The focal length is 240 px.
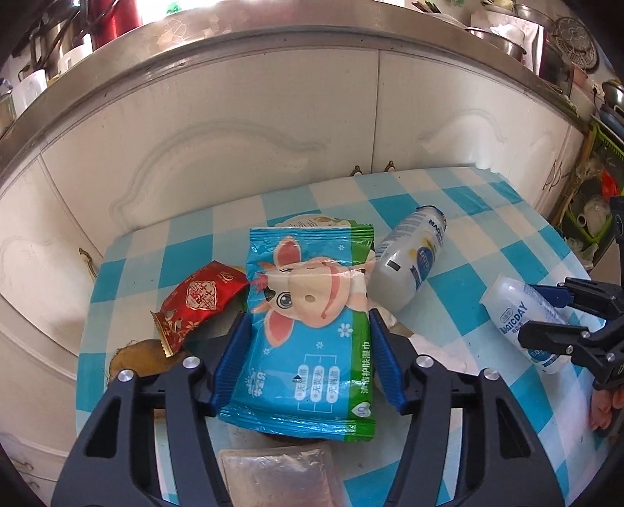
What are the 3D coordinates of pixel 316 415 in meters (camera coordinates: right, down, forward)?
(0.003, 0.065, 0.081)

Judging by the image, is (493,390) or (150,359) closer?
(493,390)

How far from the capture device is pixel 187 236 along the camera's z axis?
0.23m

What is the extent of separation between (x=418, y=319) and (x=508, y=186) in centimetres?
32.4

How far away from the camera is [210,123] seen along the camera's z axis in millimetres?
197

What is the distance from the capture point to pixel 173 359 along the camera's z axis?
0.13m

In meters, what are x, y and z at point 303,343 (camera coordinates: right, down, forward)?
(-0.002, 0.038, 0.099)

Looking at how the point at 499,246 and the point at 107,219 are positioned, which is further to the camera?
the point at 107,219

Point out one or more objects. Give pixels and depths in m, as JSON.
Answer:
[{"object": "red wrapper", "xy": [199, 304], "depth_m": 0.147}, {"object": "wet-wipe pack", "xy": [312, 332], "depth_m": 0.102}]

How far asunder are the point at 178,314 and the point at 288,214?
0.14 meters

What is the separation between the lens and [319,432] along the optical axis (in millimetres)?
78

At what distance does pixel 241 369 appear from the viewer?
91mm

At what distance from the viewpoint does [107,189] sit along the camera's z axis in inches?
7.66

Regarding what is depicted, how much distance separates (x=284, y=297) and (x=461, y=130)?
371mm

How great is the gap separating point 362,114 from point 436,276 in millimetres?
193

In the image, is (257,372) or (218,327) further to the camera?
(218,327)

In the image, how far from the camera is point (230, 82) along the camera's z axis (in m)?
0.17

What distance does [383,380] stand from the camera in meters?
0.08
